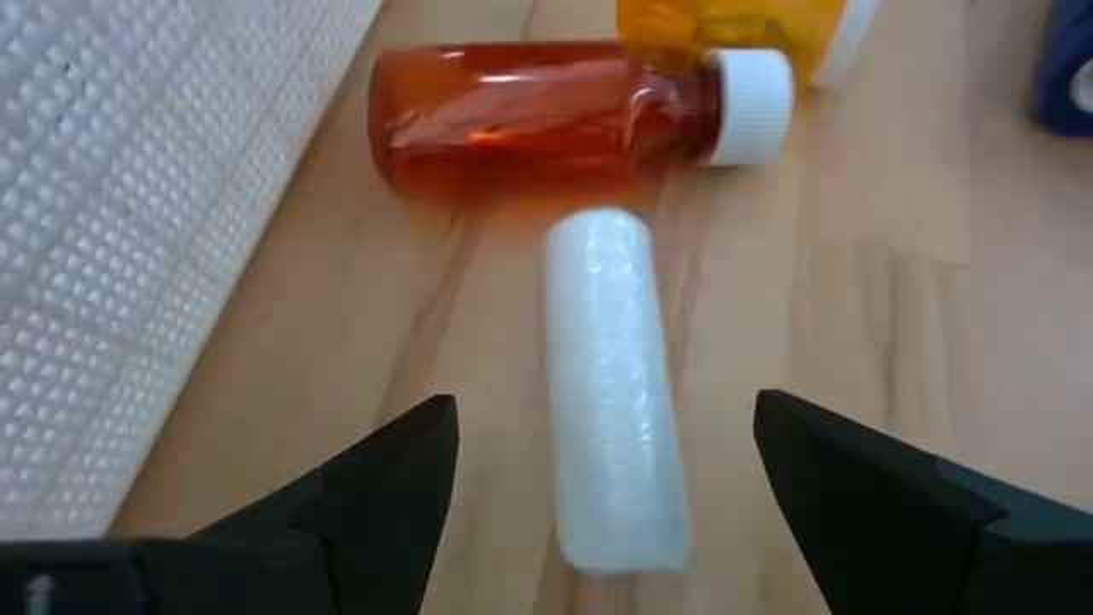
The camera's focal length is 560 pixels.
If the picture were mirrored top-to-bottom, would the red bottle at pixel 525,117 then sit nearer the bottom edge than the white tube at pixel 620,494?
yes

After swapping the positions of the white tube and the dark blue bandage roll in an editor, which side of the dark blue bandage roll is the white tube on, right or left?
right

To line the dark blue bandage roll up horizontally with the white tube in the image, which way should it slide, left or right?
left

